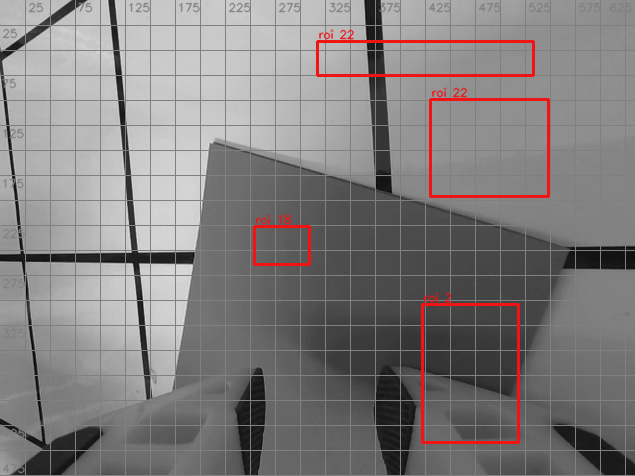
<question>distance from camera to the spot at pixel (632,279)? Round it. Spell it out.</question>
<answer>Seven centimetres.</answer>
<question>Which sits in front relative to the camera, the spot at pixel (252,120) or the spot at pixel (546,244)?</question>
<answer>The spot at pixel (546,244).</answer>
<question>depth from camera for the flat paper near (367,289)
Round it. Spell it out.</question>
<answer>Nine centimetres.</answer>
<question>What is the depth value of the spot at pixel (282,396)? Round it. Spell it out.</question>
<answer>Eleven centimetres.</answer>
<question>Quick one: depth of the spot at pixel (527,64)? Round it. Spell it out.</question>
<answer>Seven centimetres.</answer>
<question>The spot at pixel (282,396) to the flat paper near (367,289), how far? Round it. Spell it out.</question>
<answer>Four centimetres.</answer>
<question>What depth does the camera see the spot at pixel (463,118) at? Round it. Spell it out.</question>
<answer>Eight centimetres.</answer>
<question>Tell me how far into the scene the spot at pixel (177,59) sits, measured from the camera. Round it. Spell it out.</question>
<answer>Twelve centimetres.</answer>
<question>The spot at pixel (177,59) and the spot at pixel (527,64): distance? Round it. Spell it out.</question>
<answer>Ten centimetres.</answer>
